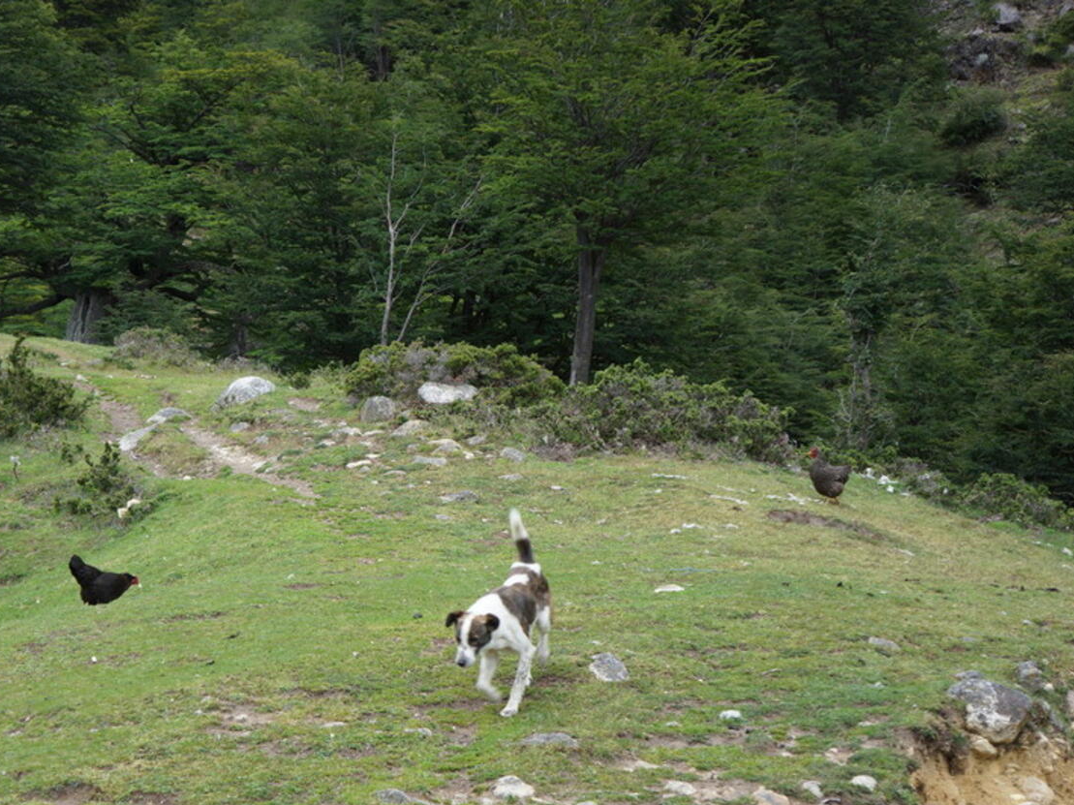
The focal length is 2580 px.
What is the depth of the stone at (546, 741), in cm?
940.0
